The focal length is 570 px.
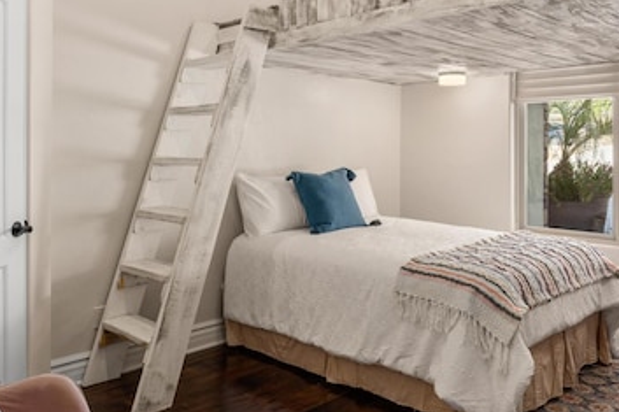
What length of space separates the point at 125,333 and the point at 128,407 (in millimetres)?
329

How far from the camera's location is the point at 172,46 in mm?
3353

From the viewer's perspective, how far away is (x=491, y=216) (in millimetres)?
4222

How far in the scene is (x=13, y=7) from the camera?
2447mm

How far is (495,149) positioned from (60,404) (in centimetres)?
337

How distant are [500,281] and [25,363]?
2089mm

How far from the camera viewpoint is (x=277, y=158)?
396 cm

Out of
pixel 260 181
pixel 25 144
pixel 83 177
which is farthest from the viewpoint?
pixel 260 181

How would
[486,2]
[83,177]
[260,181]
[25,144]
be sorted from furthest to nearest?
[260,181]
[83,177]
[25,144]
[486,2]

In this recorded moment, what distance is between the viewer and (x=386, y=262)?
2.83 metres

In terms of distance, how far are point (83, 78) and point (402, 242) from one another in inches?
74.0

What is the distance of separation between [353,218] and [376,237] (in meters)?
0.43

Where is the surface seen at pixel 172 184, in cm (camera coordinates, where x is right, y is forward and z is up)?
(-76, 334, 13)

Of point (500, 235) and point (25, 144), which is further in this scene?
point (500, 235)

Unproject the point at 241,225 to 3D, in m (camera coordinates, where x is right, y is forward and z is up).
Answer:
(-0.43, 3.83, -0.11)

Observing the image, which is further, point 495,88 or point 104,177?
point 495,88

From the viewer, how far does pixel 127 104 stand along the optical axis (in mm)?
3208

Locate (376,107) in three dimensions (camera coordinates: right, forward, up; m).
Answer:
(0.55, 4.60, 0.81)

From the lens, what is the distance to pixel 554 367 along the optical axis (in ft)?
8.90

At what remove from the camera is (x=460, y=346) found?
93.7 inches

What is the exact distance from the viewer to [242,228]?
3.82 m

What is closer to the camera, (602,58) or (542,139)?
(602,58)

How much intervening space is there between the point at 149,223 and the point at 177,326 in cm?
69
